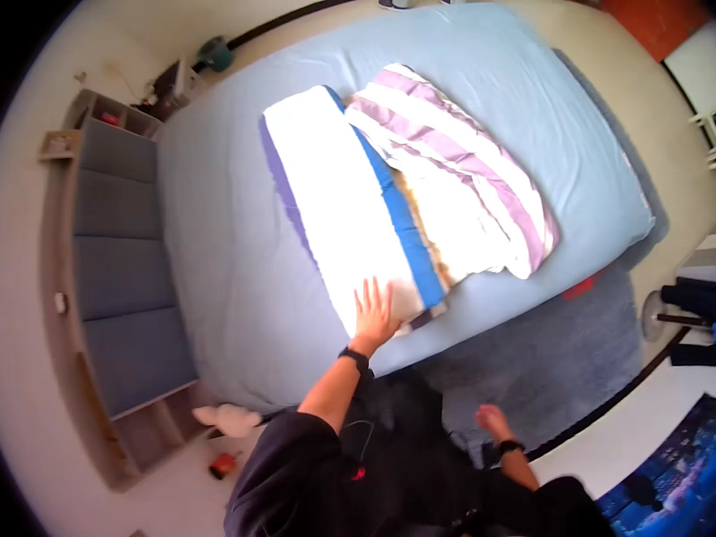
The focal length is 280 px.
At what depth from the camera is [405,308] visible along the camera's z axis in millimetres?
691

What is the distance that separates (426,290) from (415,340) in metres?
0.185

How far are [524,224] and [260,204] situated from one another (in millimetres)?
841

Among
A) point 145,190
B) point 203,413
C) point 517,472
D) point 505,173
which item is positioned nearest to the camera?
point 517,472

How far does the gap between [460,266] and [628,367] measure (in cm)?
150.2

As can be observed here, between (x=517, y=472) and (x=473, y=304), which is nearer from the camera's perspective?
(x=517, y=472)

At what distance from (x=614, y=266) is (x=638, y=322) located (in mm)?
481

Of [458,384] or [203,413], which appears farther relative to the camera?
[458,384]

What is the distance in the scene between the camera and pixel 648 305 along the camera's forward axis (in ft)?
3.308

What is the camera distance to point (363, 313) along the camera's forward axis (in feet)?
2.030

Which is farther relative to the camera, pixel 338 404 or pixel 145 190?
pixel 145 190

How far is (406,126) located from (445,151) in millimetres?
138

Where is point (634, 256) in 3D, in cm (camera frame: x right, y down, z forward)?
(157.2, -11.2, 97.7)

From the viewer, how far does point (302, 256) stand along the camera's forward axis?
0.867 meters

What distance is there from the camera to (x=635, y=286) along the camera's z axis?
38.41 inches

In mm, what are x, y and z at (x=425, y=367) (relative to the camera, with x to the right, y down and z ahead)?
(305, 450, 1176)

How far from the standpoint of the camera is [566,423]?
102.9 centimetres

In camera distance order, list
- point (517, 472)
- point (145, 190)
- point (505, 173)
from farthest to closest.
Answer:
1. point (145, 190)
2. point (505, 173)
3. point (517, 472)

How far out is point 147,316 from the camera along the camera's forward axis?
874 mm

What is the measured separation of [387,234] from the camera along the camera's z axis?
705mm

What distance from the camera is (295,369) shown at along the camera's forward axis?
2.767 ft

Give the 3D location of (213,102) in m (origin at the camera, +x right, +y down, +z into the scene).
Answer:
(-0.640, -0.717, 0.910)

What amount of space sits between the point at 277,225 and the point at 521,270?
2.503 ft
